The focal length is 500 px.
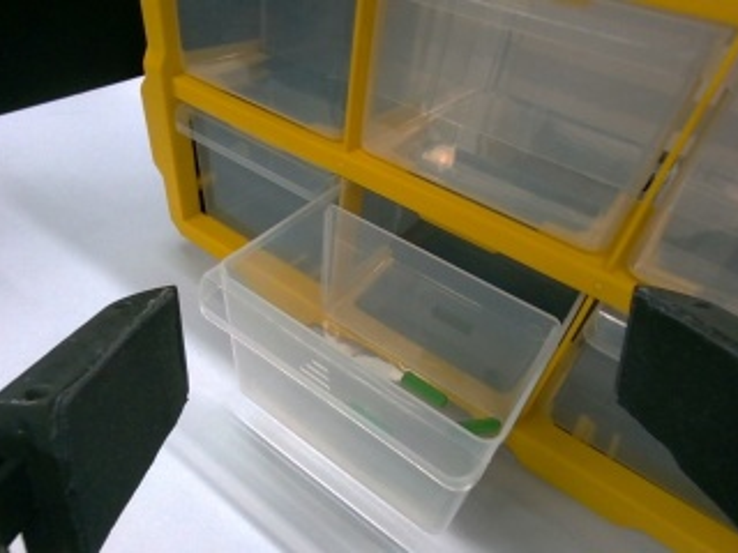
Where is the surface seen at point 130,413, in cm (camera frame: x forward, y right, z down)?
(7.5, -3.6, 2.1)

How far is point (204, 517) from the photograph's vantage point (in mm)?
217

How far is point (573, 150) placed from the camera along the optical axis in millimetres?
173

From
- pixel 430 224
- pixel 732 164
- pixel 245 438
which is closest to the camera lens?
pixel 732 164

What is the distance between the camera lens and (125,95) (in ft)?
1.68

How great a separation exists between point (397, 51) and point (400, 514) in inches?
7.74

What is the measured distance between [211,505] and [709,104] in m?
0.24

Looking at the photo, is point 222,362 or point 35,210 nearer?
point 222,362

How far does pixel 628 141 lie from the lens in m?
0.16

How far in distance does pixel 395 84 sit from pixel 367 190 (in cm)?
5.0

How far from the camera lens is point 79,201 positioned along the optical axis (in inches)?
14.69

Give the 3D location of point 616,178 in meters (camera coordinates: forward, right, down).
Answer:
(0.169, 0.083, -0.033)

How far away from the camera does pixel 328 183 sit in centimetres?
23.9

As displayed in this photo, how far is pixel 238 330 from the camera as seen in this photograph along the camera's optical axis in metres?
0.17

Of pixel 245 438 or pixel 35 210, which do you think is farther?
pixel 35 210

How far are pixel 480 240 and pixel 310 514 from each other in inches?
5.61

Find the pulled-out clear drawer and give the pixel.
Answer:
[379,344]

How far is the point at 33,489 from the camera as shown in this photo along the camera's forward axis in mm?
61
